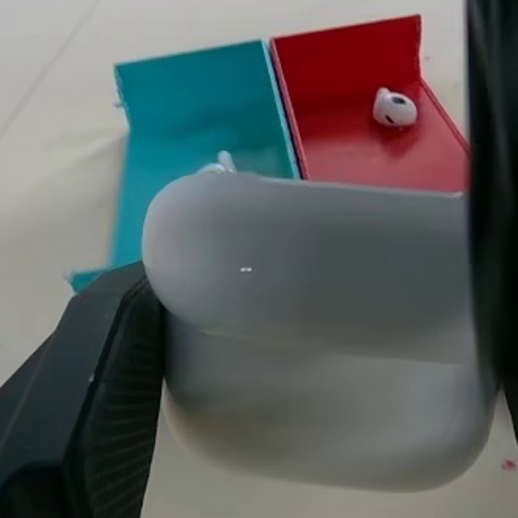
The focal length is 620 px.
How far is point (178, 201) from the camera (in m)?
0.079
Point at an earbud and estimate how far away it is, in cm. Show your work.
Pixel: (393, 109)
Opposite edges: (374, 107), (415, 107)
Apparent size = 415 - 374 = 41 px
Physical size: about 1.9 cm
Distance = focal length * physical size / apparent size = 620 * 1.9 / 41 = 28.7 cm
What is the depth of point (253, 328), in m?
0.078
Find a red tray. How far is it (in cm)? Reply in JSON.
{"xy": [429, 156], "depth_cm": 28.4}
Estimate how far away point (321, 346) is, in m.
0.078
